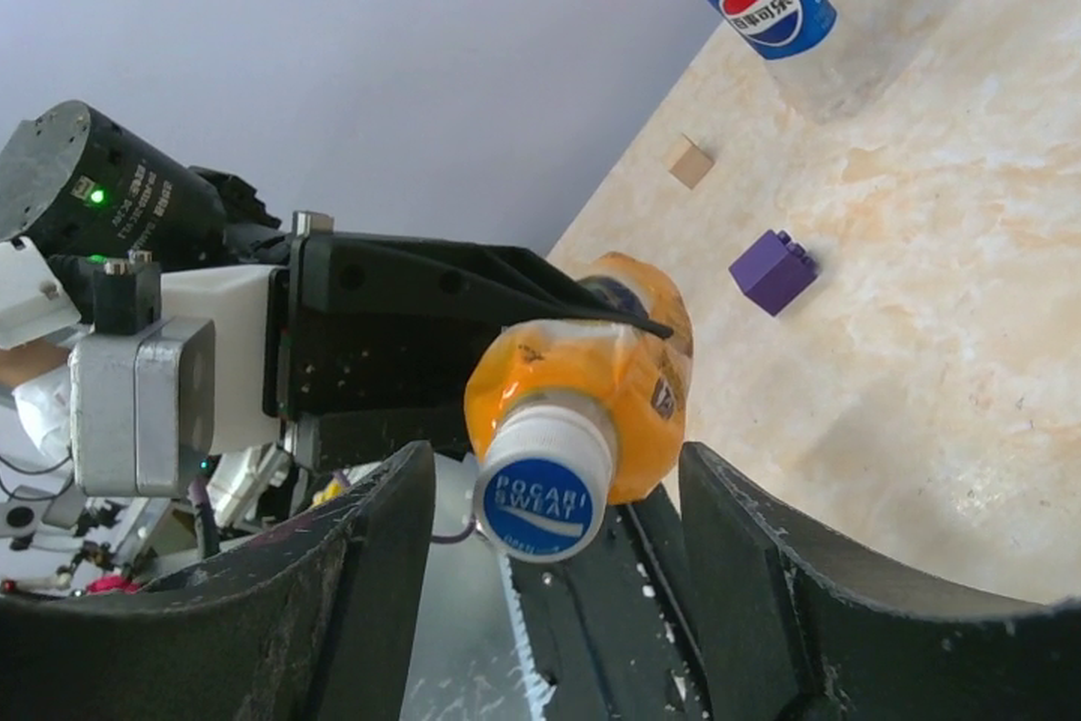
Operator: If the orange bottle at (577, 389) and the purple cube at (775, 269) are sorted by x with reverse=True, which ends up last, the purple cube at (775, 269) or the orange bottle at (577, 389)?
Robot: the orange bottle
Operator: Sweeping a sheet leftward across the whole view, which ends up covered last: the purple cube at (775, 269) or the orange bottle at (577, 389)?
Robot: the orange bottle
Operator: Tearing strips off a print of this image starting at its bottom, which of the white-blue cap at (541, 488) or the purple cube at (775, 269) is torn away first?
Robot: the white-blue cap
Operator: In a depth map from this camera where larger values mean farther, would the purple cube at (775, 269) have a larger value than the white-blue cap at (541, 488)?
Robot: yes
